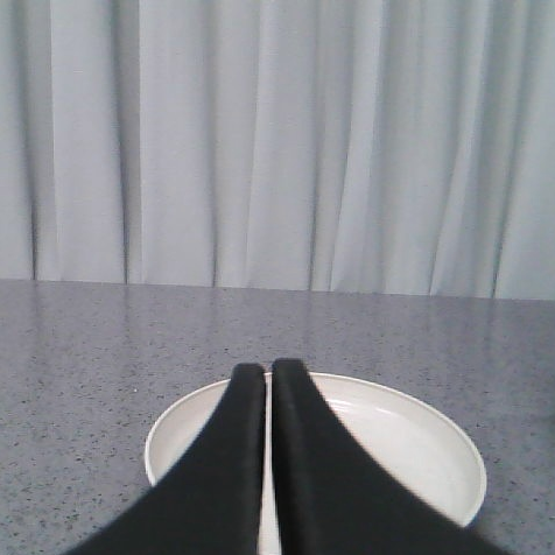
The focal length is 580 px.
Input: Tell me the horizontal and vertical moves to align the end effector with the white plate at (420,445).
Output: Right by 102 mm, then down by 179 mm.
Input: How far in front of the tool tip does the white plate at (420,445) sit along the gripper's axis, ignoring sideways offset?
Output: 198 mm.
